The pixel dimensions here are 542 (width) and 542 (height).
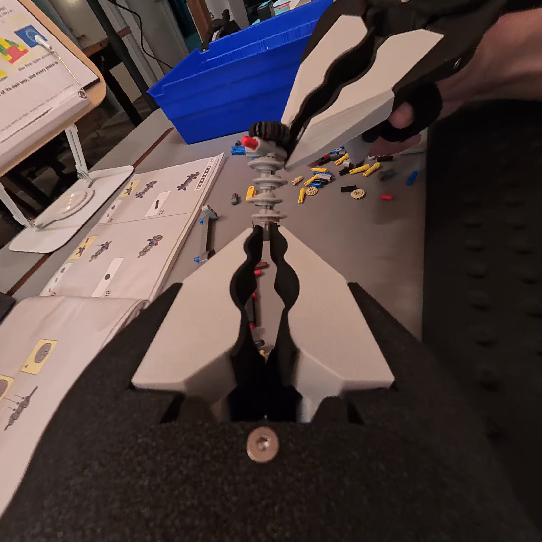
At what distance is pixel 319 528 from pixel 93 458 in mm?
43

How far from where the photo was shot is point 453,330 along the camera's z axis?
0.498 ft

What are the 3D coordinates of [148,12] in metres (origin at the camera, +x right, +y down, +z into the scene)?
(-1.959, -4.119, 4.019)

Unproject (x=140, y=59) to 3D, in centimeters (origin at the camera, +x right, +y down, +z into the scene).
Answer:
(-207.4, -335.3, 403.8)

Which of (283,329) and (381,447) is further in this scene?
(283,329)

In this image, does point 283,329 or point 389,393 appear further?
point 283,329

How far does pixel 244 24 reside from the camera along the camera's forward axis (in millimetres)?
4165

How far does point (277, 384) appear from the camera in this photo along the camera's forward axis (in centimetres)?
18.4

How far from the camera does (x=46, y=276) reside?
368mm

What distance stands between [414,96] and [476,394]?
6.23 inches

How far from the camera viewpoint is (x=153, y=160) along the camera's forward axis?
506 mm

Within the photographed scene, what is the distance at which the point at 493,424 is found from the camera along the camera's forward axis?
0.123 meters

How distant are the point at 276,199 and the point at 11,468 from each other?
278mm

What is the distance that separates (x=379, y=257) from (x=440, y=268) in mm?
48

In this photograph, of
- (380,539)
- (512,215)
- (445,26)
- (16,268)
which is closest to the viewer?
(380,539)

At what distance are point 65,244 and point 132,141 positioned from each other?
34.7cm

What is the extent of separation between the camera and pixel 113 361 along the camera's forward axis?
69 millimetres

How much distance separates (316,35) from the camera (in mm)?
157

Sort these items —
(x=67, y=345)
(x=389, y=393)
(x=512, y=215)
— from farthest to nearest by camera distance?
(x=67, y=345), (x=512, y=215), (x=389, y=393)

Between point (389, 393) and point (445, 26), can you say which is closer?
point (389, 393)

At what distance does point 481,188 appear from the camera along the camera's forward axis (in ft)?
0.660

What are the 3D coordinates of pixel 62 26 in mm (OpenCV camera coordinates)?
(-2598, -3049, 3138)

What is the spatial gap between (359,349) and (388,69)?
0.145 metres
